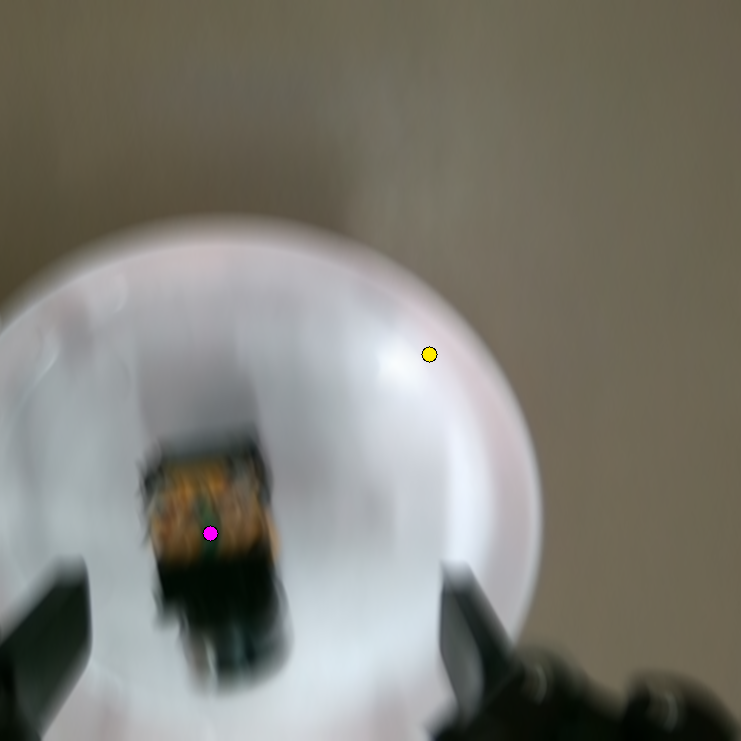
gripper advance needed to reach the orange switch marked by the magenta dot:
6 mm
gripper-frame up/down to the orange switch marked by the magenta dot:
14 mm up
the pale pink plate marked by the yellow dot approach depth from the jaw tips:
21 mm
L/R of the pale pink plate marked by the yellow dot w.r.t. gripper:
right
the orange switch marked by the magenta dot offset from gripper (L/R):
17 mm left
